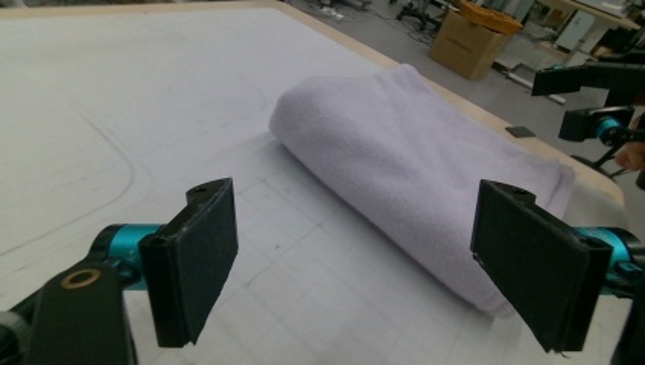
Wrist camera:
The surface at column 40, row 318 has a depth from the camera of fifty-one millimetres.
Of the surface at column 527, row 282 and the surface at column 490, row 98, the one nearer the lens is the surface at column 527, row 282.
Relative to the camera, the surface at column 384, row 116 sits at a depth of two hundred forty-seven millimetres.
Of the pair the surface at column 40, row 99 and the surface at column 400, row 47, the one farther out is the surface at column 400, row 47.
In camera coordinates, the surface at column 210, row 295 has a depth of eighty millimetres.
